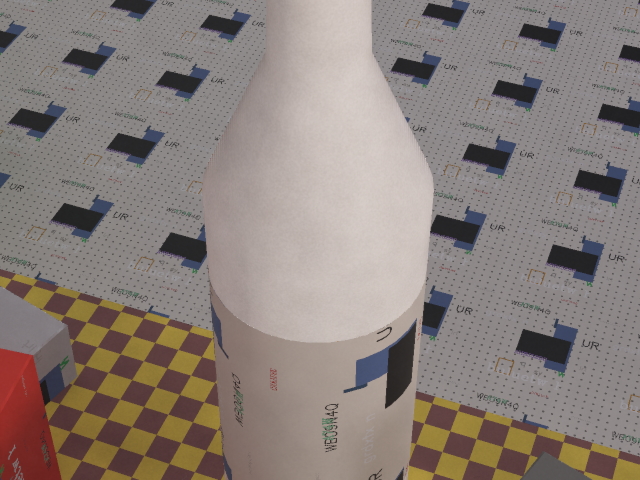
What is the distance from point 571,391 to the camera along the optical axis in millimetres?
1794

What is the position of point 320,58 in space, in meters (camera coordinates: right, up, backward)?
(0.000, 0.052, -0.365)

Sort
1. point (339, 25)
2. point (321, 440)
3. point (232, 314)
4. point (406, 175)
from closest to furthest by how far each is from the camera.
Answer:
point (339, 25)
point (406, 175)
point (232, 314)
point (321, 440)

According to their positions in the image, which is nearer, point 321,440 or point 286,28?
point 286,28

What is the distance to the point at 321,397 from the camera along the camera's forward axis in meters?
0.44

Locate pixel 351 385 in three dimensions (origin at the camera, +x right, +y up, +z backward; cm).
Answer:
(1.1, -5.0, -43.5)

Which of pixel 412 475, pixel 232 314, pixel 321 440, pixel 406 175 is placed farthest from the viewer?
pixel 412 475

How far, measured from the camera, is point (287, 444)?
0.46 metres

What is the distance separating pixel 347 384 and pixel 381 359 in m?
0.01

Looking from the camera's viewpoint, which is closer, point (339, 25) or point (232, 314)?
point (339, 25)

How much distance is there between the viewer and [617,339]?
6.115 feet

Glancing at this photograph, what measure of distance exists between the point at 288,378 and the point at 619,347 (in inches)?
58.81

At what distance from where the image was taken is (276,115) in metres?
0.38

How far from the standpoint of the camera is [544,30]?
242.0cm

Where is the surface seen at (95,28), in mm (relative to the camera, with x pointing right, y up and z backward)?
(-425, 400, -2416)

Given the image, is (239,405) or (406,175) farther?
(239,405)

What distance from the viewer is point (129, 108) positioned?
2.24 metres

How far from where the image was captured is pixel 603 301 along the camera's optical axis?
6.292ft

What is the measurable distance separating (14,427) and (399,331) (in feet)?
0.52

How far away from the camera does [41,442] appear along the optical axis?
51.6 centimetres

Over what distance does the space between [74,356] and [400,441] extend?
0.640ft

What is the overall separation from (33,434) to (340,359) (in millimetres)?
150

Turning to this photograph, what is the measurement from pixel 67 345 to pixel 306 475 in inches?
6.36
